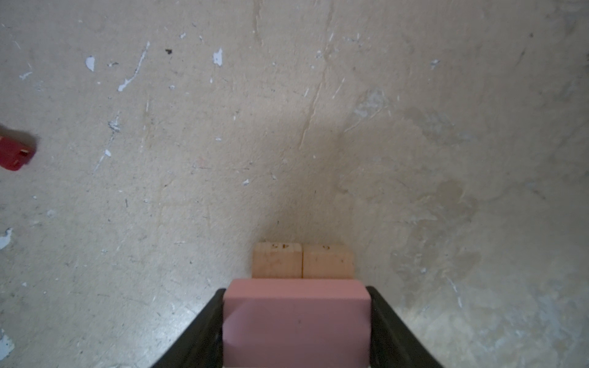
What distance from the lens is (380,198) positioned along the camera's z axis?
0.376 ft

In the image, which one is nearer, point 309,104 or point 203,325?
point 203,325

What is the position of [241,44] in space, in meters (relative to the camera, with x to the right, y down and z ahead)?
(-0.029, -0.072, 0.115)

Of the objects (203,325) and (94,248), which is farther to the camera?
(94,248)

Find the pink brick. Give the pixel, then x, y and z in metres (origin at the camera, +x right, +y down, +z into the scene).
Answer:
(296, 321), at (0.001, 0.048, 0.077)

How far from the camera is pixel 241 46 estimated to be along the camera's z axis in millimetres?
115

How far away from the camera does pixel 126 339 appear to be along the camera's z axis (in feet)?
0.376

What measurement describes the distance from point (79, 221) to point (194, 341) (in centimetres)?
10.4

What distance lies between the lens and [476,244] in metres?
0.114

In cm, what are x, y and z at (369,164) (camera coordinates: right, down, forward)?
(4.2, -0.9, 11.5)

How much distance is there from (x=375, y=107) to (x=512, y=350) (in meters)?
0.146

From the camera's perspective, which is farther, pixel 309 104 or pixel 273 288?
pixel 309 104

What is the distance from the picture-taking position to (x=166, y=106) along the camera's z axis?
0.115m

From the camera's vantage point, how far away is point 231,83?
4.53 inches

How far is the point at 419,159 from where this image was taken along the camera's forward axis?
0.114 metres

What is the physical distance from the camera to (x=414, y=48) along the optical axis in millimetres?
115

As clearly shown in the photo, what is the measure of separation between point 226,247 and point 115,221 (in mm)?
63
